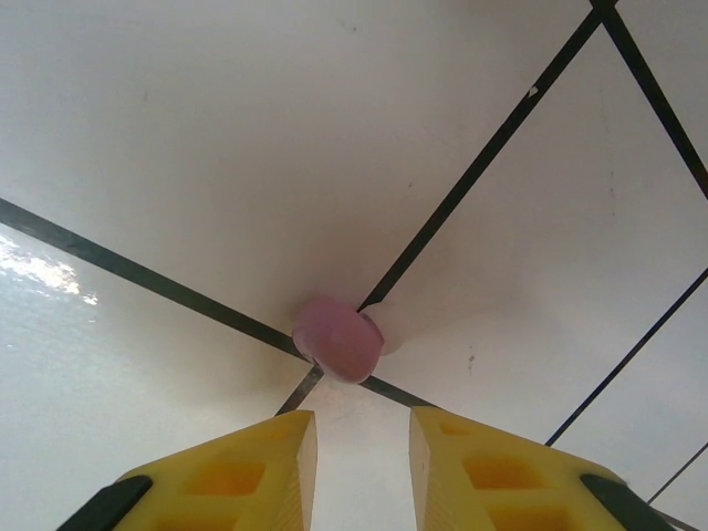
Query: dist the pink bud at (337, 340) to the bench at (166, 133) (meters)?
Result: Best guess: 0.052 m.
Query: Checking: how far is the bench at (166, 133) from my camera right now (meters)?
Result: The camera is 0.075 m from the bench at (166, 133).
Query: For this image, determine the depth of the pink bud at (337, 340). Use meters.
Result: About 0.093 m.
